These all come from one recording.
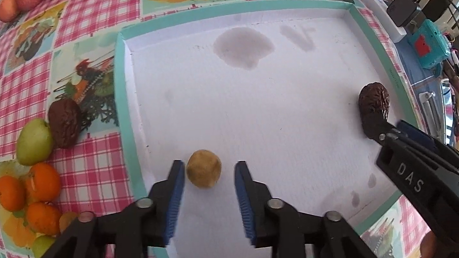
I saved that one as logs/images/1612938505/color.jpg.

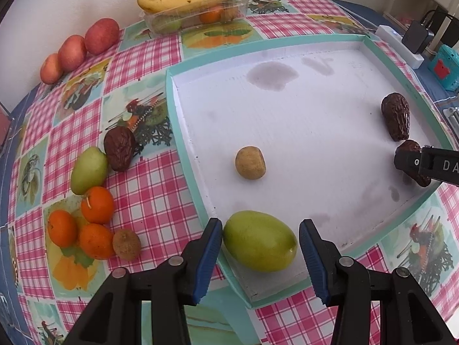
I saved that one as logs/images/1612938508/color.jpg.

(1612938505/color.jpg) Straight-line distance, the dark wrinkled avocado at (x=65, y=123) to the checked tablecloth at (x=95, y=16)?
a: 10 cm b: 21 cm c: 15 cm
c
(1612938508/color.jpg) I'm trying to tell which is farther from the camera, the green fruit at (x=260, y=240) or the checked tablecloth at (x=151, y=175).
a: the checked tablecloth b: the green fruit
a
